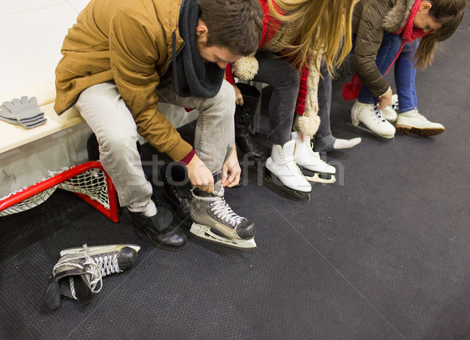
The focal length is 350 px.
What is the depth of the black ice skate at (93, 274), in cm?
103.1
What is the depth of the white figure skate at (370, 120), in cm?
179.5
